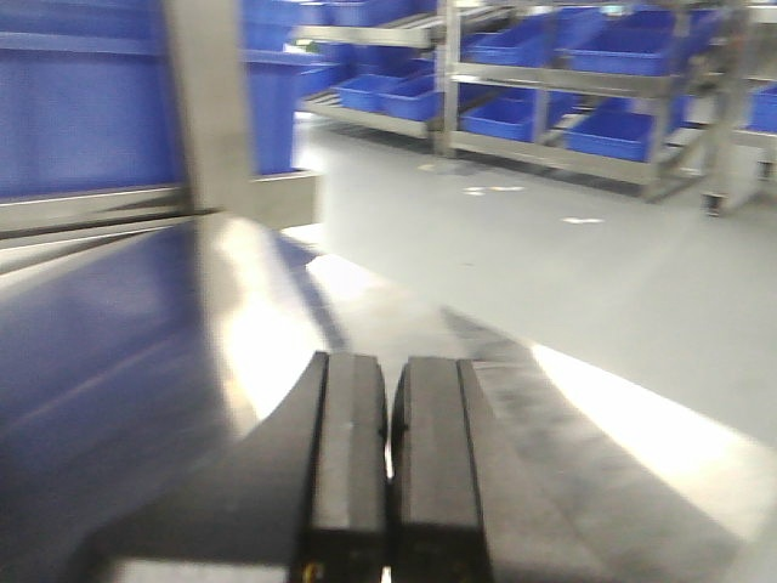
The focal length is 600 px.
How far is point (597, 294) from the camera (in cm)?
179.5
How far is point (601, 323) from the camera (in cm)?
169.2
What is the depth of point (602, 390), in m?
0.339
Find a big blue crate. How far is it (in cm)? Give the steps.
Pixel: (88, 108)
Endpoints: (91, 38), (91, 190)
Apparent size = 190 - 38 = 152 px
Physical size ≈ 15.1 cm
Depth = focal length × physical size / apparent size = 600 × 15.1 / 152 = 59.6 cm
